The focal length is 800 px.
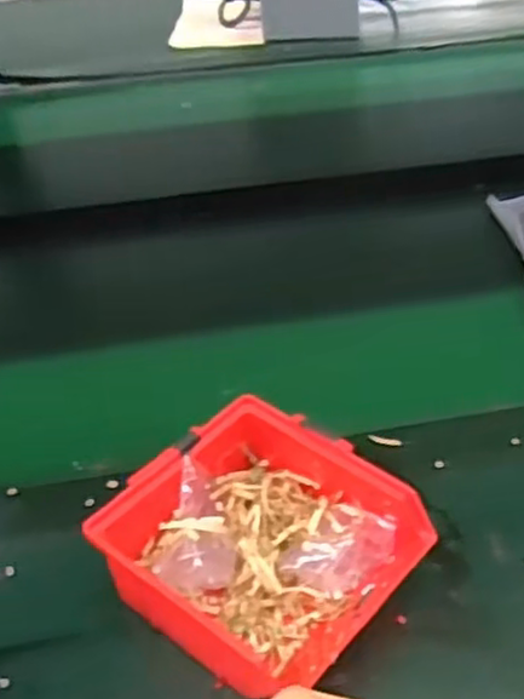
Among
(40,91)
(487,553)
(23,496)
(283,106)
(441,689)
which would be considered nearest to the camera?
(441,689)

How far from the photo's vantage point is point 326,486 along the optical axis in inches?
17.26

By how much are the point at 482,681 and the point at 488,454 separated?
150 mm

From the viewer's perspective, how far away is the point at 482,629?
407 millimetres

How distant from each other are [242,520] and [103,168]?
2.501 feet

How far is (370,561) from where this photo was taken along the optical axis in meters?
0.420

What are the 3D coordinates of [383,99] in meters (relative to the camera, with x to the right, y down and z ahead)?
(0.187, -0.376, 1.252)

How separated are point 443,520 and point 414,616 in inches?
2.63

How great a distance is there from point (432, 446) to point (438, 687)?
0.158 metres

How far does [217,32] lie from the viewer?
3.623ft

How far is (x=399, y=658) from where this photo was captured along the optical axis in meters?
0.400

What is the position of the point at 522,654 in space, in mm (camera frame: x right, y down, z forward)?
(136, 159, 395)

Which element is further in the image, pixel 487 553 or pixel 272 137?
pixel 272 137

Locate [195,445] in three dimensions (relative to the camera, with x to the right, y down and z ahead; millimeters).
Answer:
(-35, 52, 434)

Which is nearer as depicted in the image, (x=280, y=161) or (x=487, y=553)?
(x=487, y=553)

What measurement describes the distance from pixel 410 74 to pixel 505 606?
3.301 feet

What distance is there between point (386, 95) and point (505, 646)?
101.0 centimetres

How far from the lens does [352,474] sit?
0.418 m

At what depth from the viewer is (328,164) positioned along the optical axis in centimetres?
128.9

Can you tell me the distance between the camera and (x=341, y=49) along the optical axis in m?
1.075

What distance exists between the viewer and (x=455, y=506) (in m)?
0.466

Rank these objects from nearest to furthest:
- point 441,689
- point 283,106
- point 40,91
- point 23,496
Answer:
point 441,689 → point 23,496 → point 40,91 → point 283,106

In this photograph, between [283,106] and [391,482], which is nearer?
[391,482]
